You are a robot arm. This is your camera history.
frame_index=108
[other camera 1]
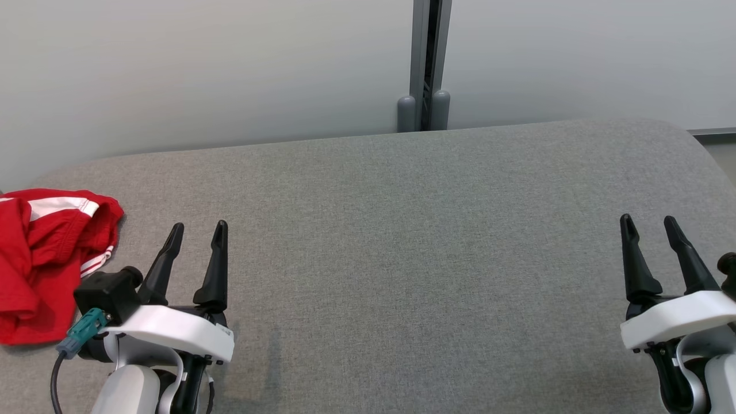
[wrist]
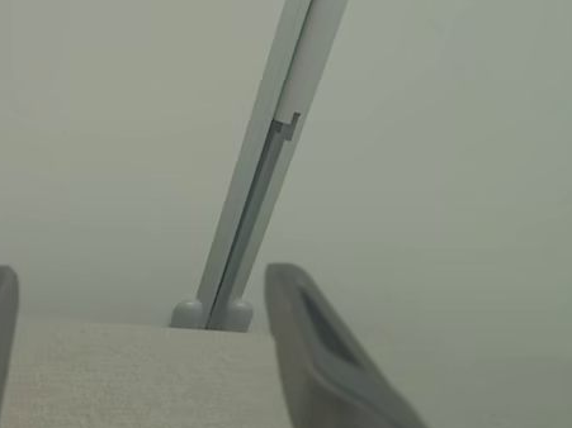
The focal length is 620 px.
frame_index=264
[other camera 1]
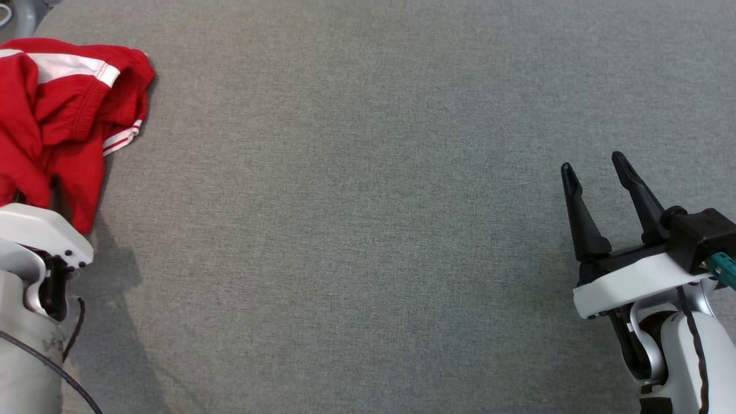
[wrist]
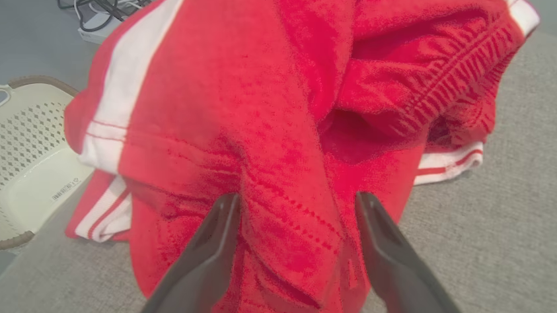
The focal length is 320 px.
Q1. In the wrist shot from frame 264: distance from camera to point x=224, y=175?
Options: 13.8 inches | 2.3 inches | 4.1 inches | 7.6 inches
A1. 4.1 inches

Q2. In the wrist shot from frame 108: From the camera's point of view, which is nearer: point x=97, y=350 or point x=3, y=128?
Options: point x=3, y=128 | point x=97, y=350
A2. point x=97, y=350

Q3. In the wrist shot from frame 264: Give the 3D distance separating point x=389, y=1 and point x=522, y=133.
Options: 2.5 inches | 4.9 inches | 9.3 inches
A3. 4.9 inches

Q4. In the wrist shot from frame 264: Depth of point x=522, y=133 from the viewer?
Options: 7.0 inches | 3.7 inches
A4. 7.0 inches

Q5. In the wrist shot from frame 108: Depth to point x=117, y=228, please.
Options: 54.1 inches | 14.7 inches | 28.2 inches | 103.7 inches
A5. 28.2 inches

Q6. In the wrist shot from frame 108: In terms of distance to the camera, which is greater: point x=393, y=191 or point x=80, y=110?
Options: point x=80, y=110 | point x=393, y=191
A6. point x=393, y=191

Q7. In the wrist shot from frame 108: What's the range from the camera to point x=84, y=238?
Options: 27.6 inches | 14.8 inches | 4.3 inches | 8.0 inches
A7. 27.6 inches

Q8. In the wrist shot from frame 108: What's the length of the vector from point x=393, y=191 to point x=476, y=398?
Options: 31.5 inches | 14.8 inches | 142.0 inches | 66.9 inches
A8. 14.8 inches

